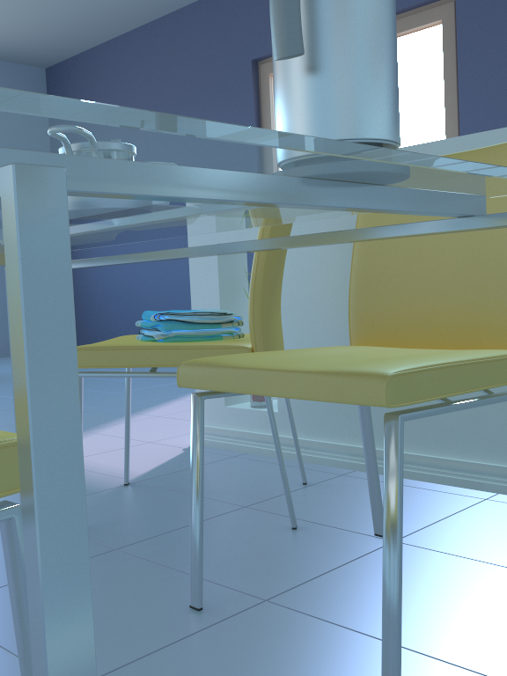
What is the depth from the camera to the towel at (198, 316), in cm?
173.5
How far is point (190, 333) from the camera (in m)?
1.725
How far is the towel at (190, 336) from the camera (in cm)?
174.3
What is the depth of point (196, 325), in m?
1.726
